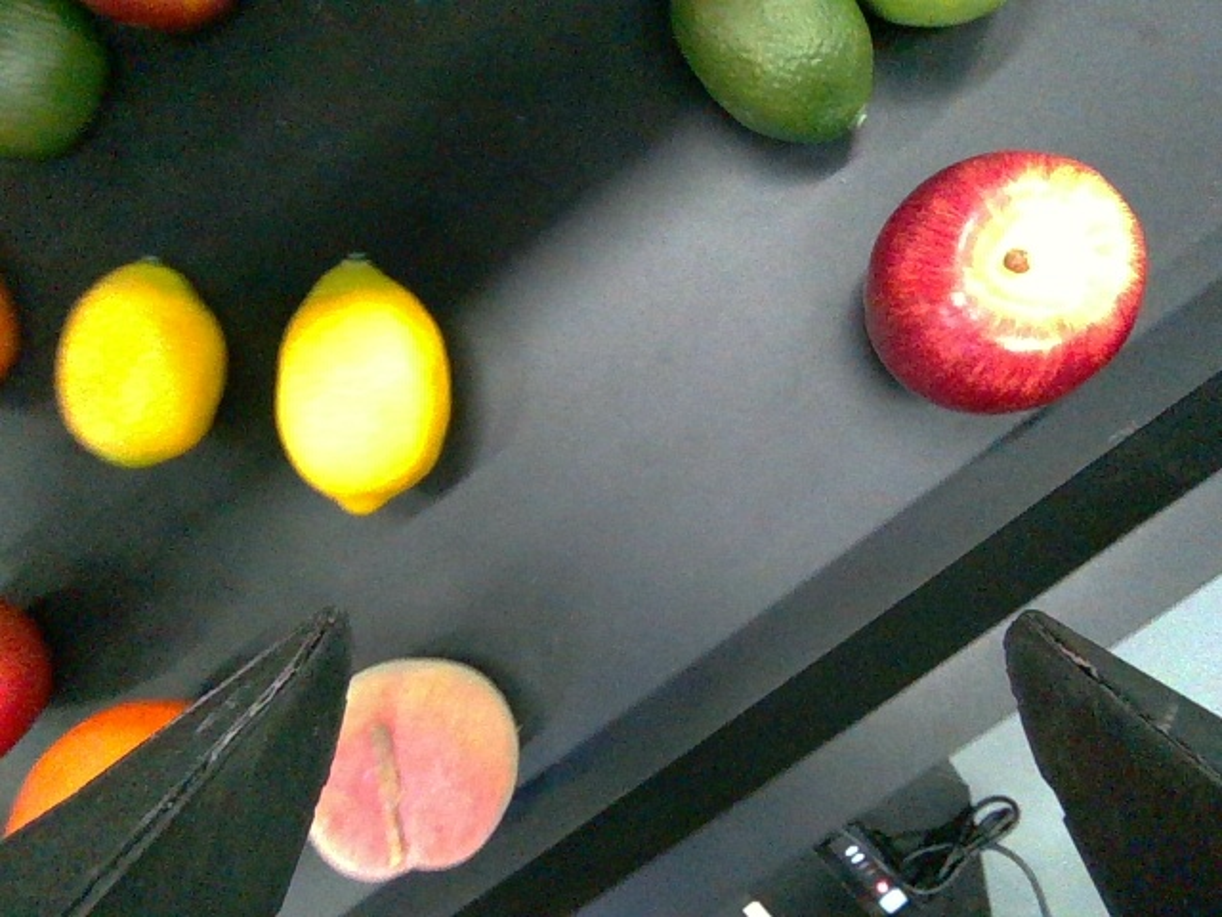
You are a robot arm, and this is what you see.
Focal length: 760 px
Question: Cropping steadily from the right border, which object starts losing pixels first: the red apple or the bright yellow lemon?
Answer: the red apple

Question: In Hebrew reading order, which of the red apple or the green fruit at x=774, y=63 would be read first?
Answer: the red apple

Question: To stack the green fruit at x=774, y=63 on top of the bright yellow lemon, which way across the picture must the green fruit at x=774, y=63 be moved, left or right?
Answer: left

